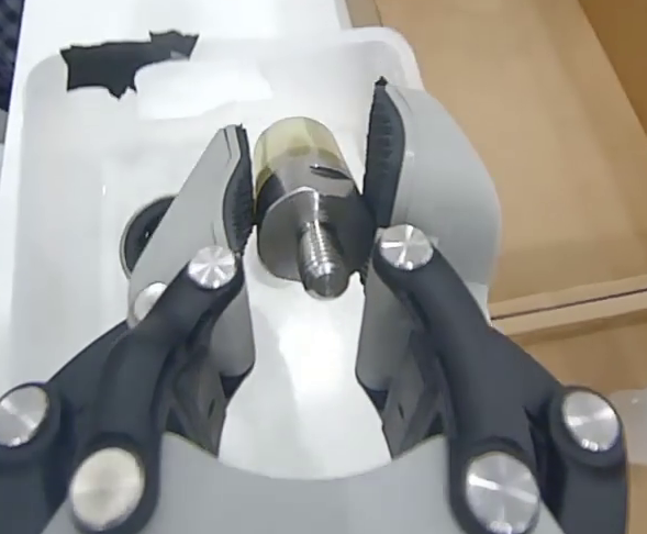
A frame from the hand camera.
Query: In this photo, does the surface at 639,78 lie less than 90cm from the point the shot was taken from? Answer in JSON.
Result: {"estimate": true}
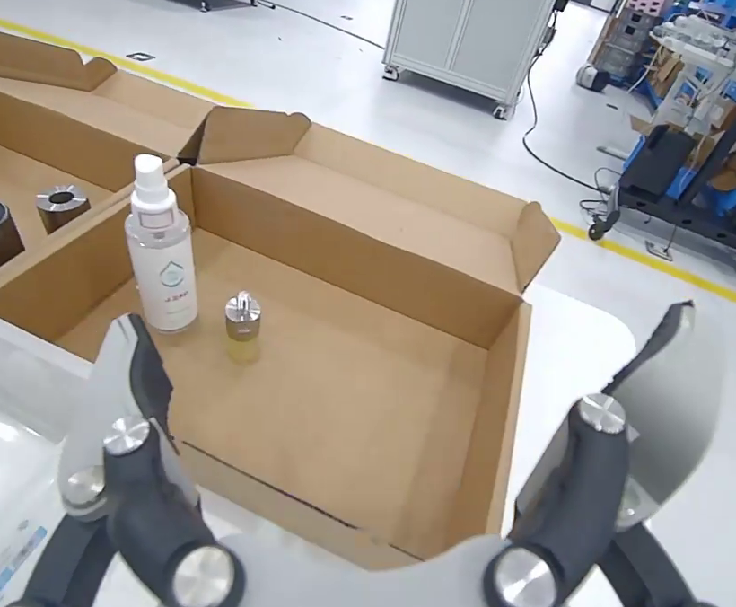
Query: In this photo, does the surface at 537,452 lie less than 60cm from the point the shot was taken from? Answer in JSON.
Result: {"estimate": true}
